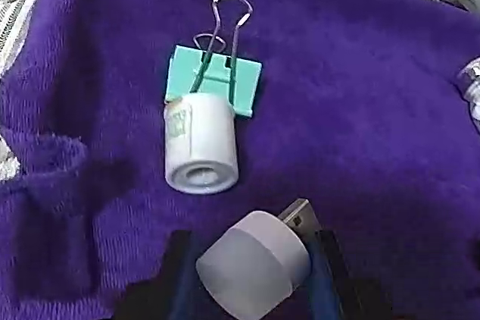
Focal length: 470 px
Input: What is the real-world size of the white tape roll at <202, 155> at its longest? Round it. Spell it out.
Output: Four centimetres
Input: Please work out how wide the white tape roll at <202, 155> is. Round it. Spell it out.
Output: Three centimetres
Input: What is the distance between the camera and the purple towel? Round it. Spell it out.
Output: Twenty-five centimetres
